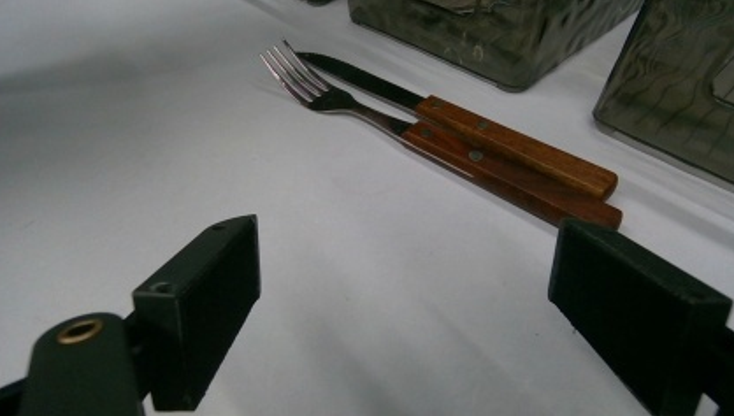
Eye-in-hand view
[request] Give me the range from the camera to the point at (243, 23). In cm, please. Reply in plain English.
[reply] Somewhere near 29.6 centimetres.
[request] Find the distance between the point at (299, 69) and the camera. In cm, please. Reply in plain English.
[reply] Roughly 24.4 centimetres from the viewpoint.
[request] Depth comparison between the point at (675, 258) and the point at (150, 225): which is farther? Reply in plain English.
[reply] Probably the point at (150, 225).
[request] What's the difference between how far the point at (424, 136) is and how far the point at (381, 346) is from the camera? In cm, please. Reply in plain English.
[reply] Around 5.3 centimetres, I think.
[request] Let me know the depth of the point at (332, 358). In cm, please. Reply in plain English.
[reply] It's 12.6 centimetres away.
